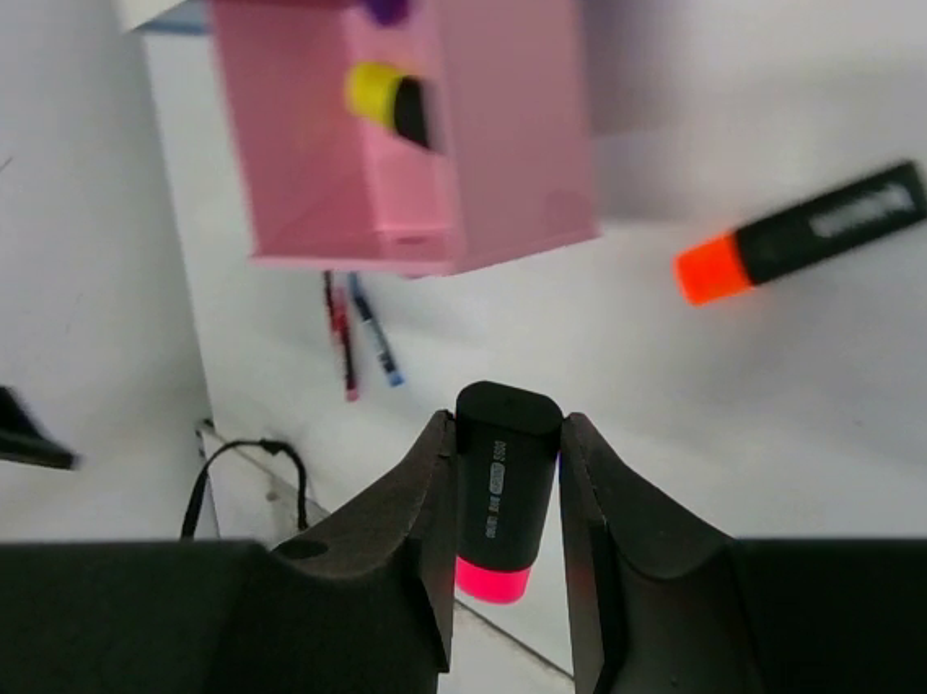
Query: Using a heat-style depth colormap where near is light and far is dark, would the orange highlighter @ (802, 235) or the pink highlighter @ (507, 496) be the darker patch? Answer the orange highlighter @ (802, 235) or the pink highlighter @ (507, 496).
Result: the orange highlighter
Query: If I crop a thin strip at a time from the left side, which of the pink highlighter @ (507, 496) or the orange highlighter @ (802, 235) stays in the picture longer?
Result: the orange highlighter
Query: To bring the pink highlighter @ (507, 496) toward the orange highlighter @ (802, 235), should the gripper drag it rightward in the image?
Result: yes
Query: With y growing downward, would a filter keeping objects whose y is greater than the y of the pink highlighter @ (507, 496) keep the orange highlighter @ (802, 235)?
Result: no
